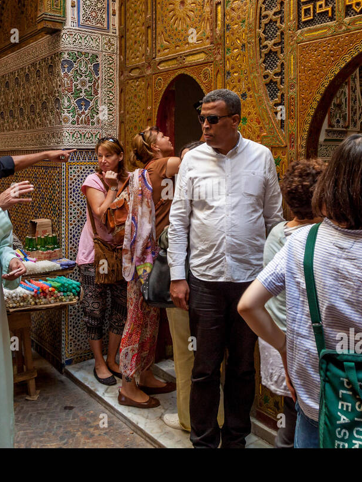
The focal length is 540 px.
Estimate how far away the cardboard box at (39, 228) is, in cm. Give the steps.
Endpoints: (29, 227), (51, 227)
Real span ≈ 19.4 cm
Span in pixels = 51 - 29 = 22 px
Distance from the camera = focal length · real span / span in pixels = 540 · 19.4 / 22 = 476.2 cm
